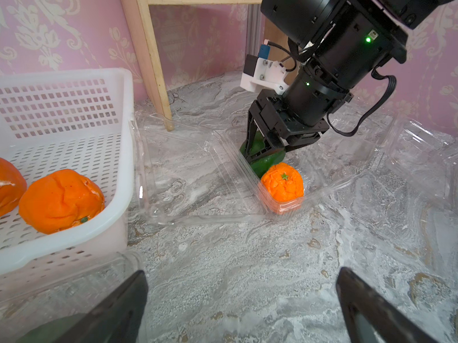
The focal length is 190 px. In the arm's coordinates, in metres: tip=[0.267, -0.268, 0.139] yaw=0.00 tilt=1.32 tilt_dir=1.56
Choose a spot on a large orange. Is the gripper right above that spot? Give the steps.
Large orange: at (62, 199)
Going straight down, the gripper lands at: (235, 336)
Error right in the image ≈ -0.184 m
Error up in the image ≈ 0.091 m
Image right, in the arm's axes = (cos(yaw), sin(yaw)) = (cos(0.00), sin(0.00)) = (1.000, 0.000)
Image up, in the arm's axes = (-sin(yaw), cos(yaw)) = (0.000, 1.000)
Move = error right × image right + error up × image up = -0.184 × (1.000, 0.000) + 0.091 × (0.000, 1.000) = (-0.184, 0.091) m
New position = tip + move = (0.267, -0.268) + (-0.184, 0.091) = (0.083, -0.177) m
Length of the move = √((-0.184)² + 0.091²) = 0.205 m
Lined up (within 0.02 m)? 0.205 ≥ 0.02, so no
